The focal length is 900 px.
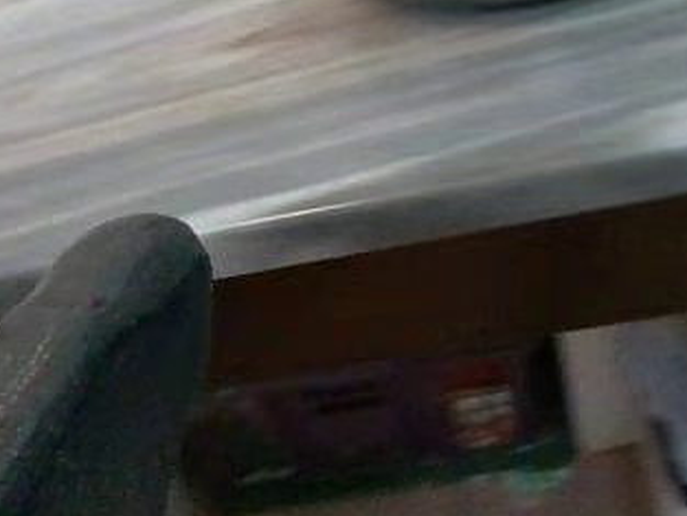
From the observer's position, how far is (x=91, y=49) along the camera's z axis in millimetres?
372

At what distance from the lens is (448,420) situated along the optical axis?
96.8 centimetres

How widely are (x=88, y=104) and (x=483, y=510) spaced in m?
0.75

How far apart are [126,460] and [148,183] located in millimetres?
201

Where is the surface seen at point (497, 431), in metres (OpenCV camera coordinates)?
(0.170, 0.190, 0.974)

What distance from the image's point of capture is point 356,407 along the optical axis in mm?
963

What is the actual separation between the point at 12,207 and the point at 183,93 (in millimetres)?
68

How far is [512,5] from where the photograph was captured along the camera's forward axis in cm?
29.4

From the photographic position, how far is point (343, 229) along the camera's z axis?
232 mm

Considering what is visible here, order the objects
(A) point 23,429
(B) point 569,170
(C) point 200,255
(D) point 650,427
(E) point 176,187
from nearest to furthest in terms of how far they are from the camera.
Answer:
1. (A) point 23,429
2. (C) point 200,255
3. (B) point 569,170
4. (E) point 176,187
5. (D) point 650,427

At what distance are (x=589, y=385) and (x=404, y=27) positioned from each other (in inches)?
26.95

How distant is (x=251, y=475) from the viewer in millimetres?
1046

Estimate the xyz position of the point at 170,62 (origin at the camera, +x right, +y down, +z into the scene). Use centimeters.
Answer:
(-6.4, -7.3, 33.8)

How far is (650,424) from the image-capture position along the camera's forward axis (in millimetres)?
755

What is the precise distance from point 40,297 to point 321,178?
0.17m

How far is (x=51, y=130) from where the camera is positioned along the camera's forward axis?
317 mm

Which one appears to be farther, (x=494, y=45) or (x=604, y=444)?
(x=604, y=444)

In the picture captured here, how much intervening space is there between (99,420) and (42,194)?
0.739 ft

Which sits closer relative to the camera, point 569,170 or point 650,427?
point 569,170

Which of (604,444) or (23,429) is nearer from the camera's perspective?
(23,429)

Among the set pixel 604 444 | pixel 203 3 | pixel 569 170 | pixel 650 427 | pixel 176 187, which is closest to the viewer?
pixel 569 170

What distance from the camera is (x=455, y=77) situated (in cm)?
26.9

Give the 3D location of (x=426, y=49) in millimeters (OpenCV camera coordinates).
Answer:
(28, -68, 288)
